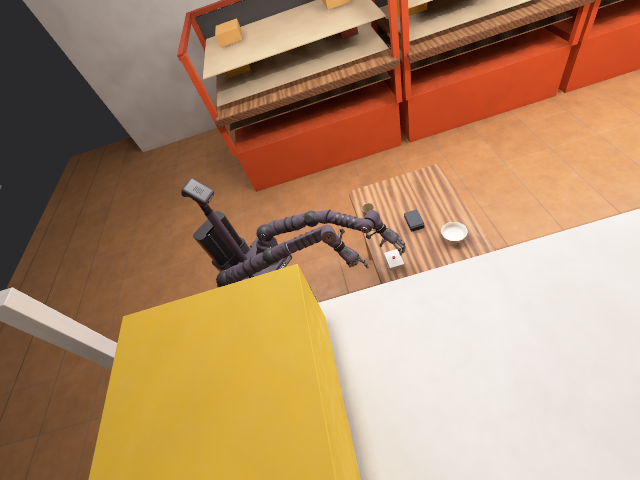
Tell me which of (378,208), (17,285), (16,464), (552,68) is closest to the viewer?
(378,208)

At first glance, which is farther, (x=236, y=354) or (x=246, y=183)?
(x=246, y=183)

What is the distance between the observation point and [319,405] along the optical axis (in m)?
0.533

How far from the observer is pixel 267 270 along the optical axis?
2.247 meters

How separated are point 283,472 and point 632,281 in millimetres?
862

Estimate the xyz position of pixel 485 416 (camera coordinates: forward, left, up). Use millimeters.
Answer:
(695, -338, -361)

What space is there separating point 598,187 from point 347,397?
11.379ft

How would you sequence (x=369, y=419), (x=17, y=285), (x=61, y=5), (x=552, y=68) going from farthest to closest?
1. (x=17, y=285)
2. (x=61, y=5)
3. (x=552, y=68)
4. (x=369, y=419)

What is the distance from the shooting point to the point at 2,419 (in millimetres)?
3095

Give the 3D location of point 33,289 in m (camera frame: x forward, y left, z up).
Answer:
(4.082, 3.435, -0.594)

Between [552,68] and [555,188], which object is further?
[552,68]

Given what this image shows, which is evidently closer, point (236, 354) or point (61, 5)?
point (236, 354)

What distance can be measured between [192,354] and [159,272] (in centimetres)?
346.9

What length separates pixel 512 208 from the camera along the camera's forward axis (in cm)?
316.3

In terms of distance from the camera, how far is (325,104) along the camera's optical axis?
3.941 m

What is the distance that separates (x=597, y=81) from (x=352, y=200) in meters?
3.592

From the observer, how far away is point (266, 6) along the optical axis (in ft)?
12.128

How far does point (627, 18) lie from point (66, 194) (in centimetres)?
749.0

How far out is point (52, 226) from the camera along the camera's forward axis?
4.803 metres

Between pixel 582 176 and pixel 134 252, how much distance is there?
189.25 inches

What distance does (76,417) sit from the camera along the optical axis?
2932 mm

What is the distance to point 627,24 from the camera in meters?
3.490

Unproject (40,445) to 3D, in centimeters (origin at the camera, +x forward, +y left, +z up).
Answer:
(285.5, 234.4, -172.4)
